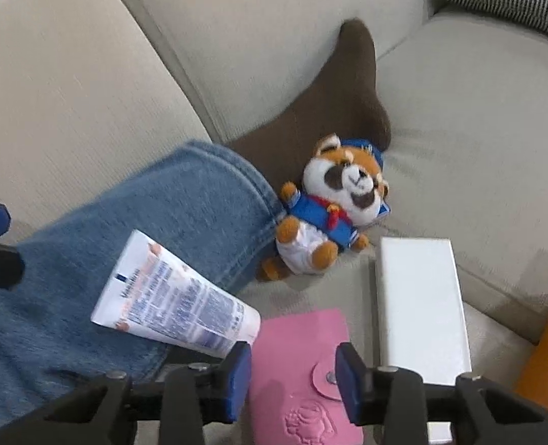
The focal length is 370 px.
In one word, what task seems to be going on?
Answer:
Grasping
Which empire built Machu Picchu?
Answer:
The Inca Empire
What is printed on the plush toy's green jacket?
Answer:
The jacket is blue, not green.
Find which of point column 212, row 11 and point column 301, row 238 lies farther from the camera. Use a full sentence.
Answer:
Between point column 212, row 11 and point column 301, row 238, the object deeper in the scene is point column 212, row 11.
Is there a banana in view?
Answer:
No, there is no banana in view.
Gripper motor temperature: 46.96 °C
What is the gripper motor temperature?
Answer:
The gripper motor temperature is 46.96 °C.
